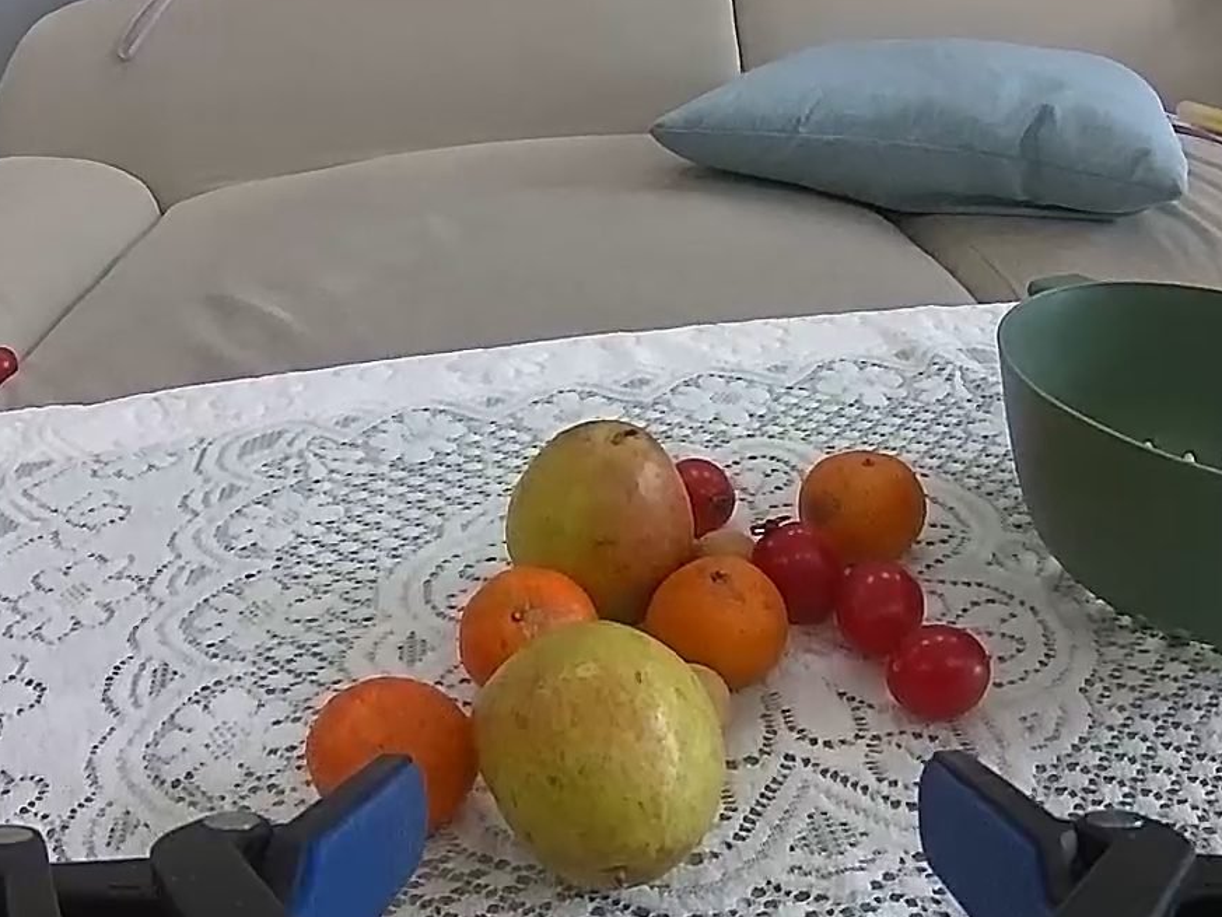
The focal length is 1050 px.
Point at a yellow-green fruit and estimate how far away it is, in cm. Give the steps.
Position in the image: (598, 734)
Edge pixels: (531, 642), (677, 863)
Size in the image = √((677 - 531)² + (863 - 642)²) = 265 px
Real size ≈ 6.5 cm
Distance from the camera = focal length × real size / size in the image = 1050 × 6.5 / 265 = 25.8 cm
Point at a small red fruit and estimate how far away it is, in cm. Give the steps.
Position in the image: (792, 556)
Edge pixels: (771, 523), (831, 611)
Size in the image = √((831 - 771)² + (611 - 523)²) = 107 px
Real size ≈ 3.6 cm
Distance from the camera = focal length × real size / size in the image = 1050 × 3.6 / 107 = 35.3 cm
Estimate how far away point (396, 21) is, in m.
1.148
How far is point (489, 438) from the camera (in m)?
0.497
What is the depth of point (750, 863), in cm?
27.0
